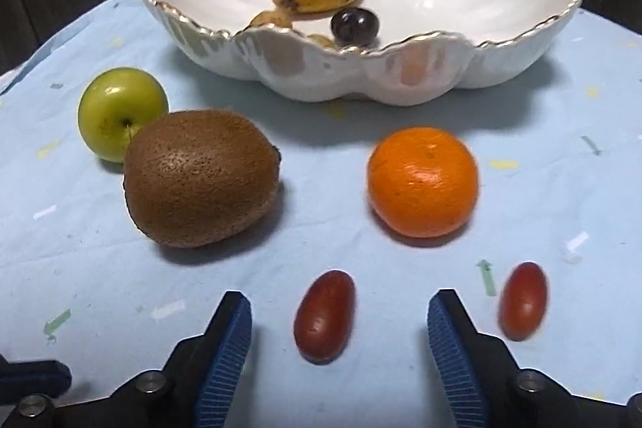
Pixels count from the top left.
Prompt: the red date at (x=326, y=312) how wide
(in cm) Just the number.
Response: 1.8

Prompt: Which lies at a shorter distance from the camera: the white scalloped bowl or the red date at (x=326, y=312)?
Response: red date

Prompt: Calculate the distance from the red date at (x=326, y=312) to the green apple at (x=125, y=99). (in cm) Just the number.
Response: 13.2

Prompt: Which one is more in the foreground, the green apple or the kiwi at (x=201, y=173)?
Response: kiwi

